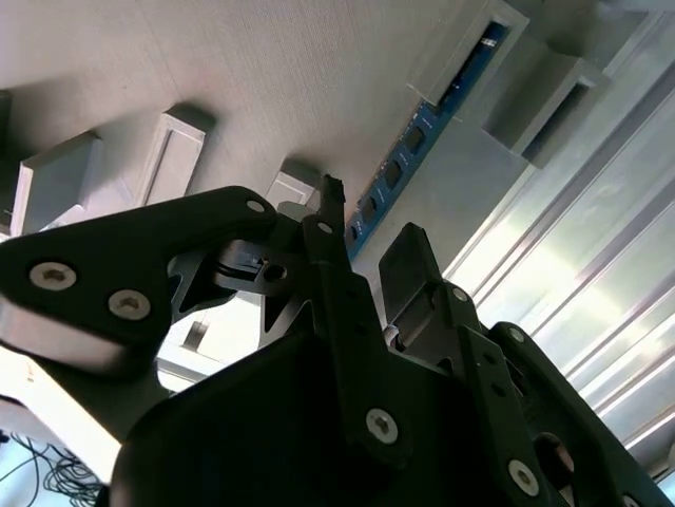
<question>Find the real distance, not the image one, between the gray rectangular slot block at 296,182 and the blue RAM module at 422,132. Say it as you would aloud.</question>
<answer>five centimetres</answer>
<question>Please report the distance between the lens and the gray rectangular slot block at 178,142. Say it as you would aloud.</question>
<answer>sixteen centimetres</answer>
